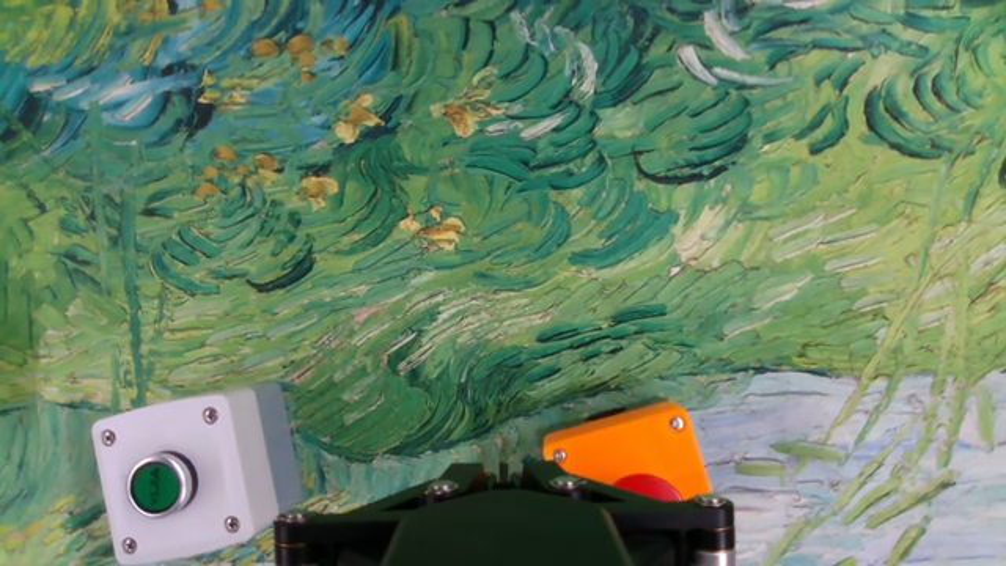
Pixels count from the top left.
(1) gripper aperture needed for the green button?
Solution: roughly 0.9 inches
(2) How far does the green button lie from the point of view of this shot?
Solution: roughly 13.1 inches
